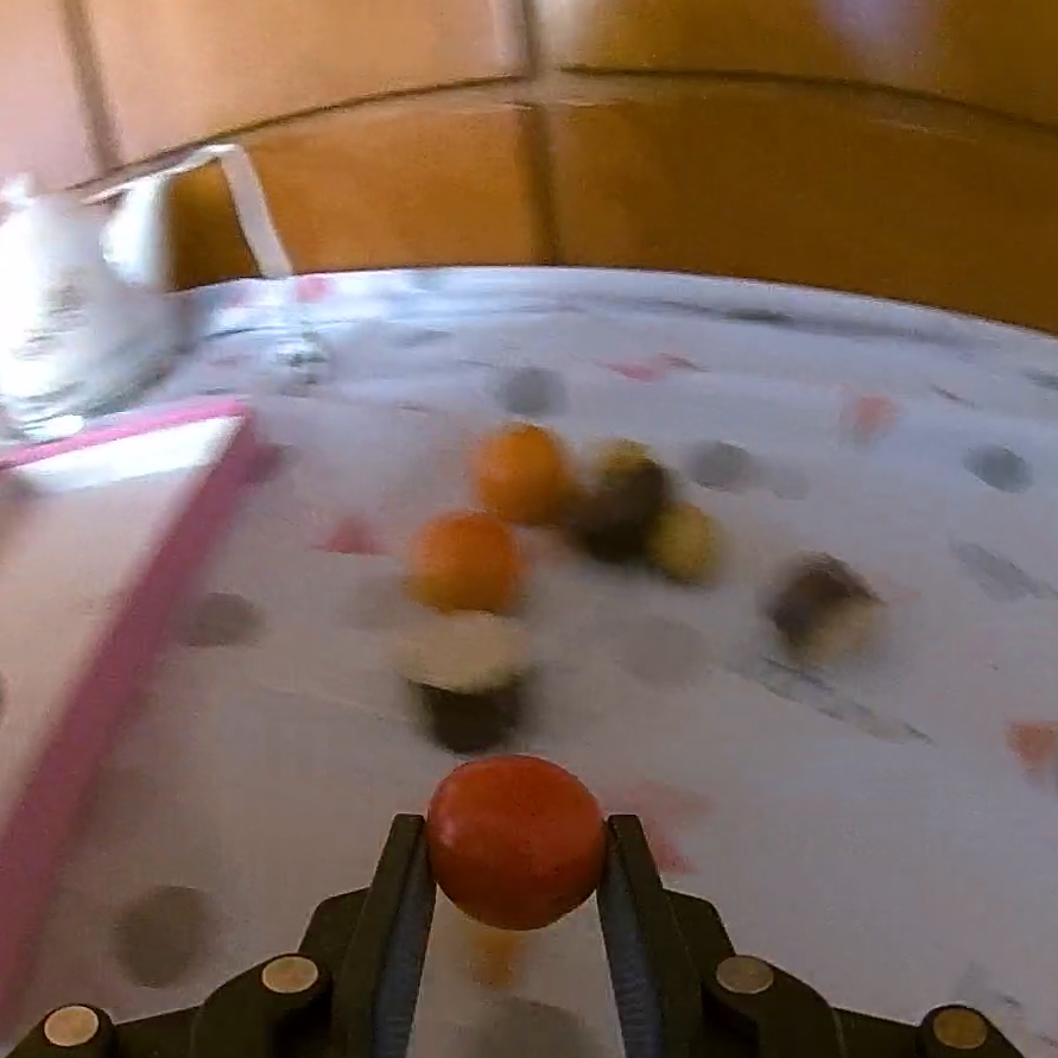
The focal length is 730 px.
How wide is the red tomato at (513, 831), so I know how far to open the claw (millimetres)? ~28 mm
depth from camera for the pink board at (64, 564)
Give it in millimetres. ~302 mm
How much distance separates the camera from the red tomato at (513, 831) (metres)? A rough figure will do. ~0.11 m
